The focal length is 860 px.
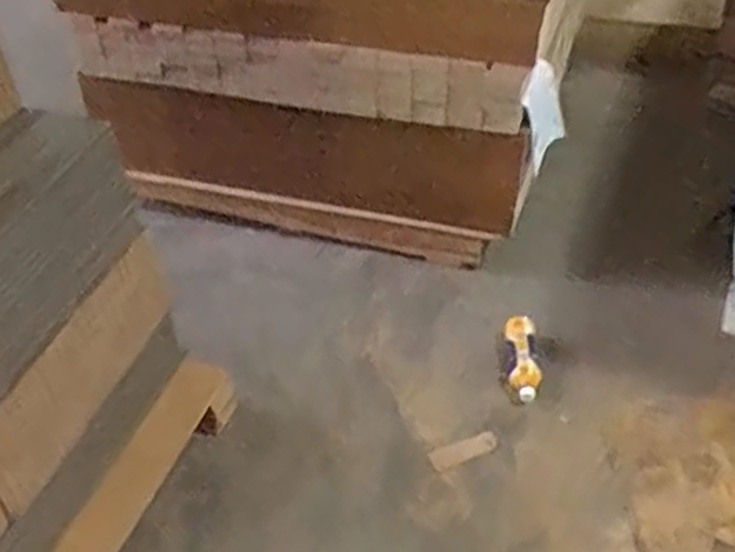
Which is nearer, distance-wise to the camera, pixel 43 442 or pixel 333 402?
pixel 43 442

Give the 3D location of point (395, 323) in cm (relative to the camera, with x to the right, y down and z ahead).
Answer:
(6.2, 10.8, 196.9)

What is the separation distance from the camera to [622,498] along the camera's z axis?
5.414 feet

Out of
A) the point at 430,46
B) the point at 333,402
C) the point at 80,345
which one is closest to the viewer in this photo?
the point at 80,345

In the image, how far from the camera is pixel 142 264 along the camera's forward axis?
146.2cm

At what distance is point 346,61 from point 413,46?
12.5 centimetres

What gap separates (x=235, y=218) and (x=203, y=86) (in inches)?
20.64

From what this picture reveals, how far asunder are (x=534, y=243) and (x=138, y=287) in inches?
39.57

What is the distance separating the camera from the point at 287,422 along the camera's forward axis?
1830mm

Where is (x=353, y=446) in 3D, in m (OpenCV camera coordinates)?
(-0.030, 0.357, 1.806)

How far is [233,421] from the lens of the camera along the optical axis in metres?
1.809

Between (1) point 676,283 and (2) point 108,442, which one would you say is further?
(1) point 676,283

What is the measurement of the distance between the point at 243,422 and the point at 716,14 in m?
1.841

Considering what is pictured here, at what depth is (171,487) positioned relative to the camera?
1.684m

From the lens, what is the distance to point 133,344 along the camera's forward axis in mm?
1493

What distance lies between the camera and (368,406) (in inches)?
73.19

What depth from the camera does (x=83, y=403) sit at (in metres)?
1.490

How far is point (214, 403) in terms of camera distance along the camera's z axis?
5.904ft

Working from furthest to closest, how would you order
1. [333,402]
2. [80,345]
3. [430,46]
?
[333,402] > [430,46] > [80,345]

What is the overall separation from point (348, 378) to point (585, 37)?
1196 millimetres

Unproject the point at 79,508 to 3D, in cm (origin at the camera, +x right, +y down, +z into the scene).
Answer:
(-53.7, 43.4, 157.0)

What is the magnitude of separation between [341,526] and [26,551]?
589 mm

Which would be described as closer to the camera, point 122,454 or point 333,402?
point 122,454
